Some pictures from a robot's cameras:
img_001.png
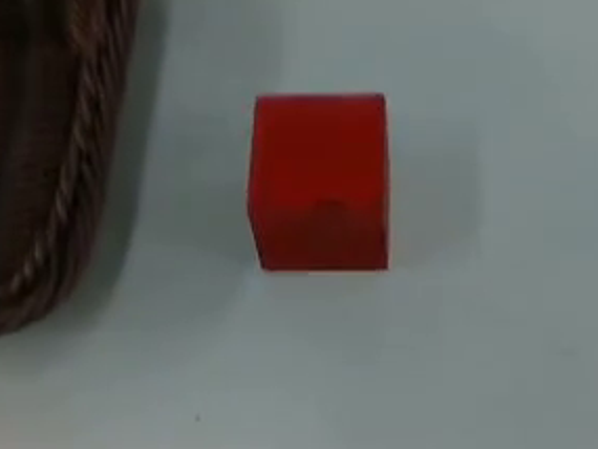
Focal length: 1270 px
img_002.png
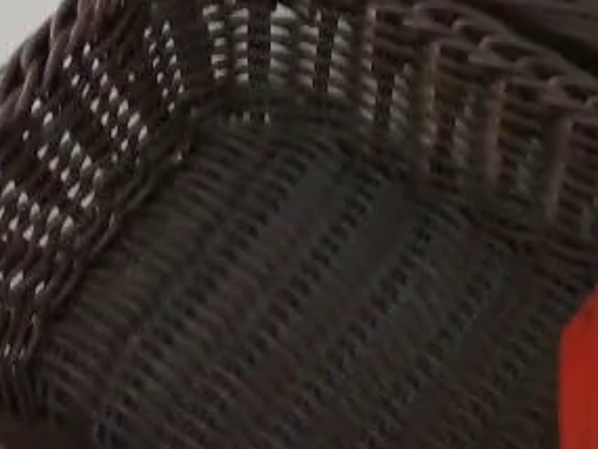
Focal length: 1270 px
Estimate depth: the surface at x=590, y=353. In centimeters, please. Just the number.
11
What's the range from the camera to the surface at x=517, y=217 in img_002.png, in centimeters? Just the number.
39
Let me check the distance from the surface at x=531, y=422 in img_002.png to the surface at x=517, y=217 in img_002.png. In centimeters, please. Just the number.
7
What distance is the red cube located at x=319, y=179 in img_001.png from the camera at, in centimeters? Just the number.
45
